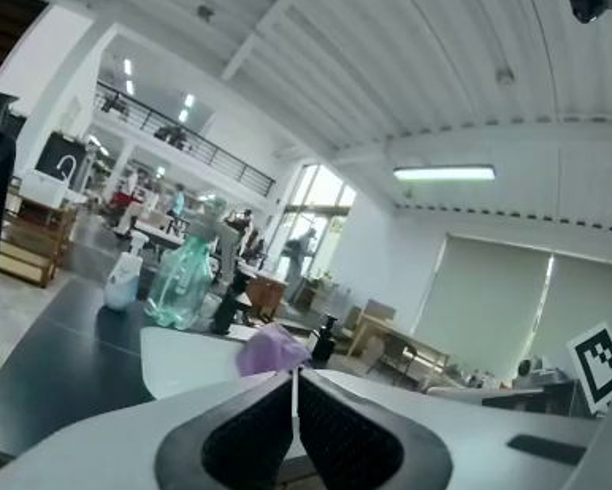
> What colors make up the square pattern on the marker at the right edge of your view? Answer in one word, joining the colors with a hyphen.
Black-and-white
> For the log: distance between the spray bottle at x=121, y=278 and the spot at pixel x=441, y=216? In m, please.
4.51 metres
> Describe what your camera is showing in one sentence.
My gripper is pointed at a purple cloth and some bottles on a table in a large, white-walled workspace with an upper balcony.
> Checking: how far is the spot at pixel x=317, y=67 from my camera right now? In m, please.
2.07 metres
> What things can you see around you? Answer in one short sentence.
I can see bottles, a purple cloth, tables, a chair, a sink, window blinds and a ceiling light.
